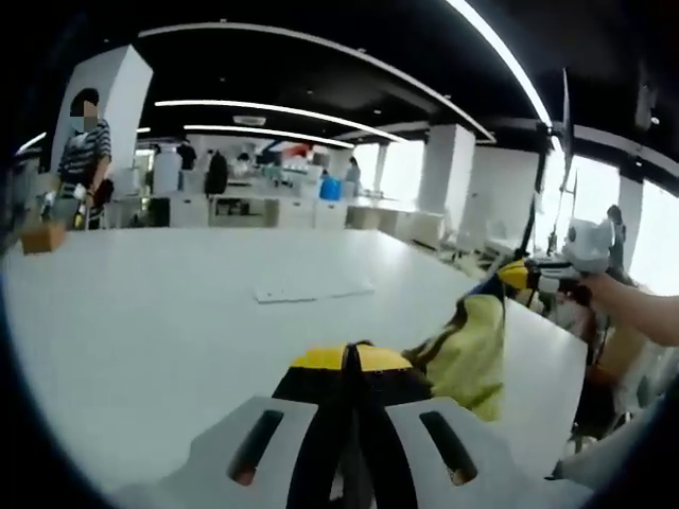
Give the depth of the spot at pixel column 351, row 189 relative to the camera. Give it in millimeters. 3478 mm
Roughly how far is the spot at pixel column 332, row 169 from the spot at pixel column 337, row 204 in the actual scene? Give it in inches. 143.9 in
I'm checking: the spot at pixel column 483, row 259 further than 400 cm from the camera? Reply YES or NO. NO
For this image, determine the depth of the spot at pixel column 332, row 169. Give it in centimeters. 579.2 cm
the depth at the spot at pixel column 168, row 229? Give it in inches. 29.3 in
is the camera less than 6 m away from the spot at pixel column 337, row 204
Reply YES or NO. YES
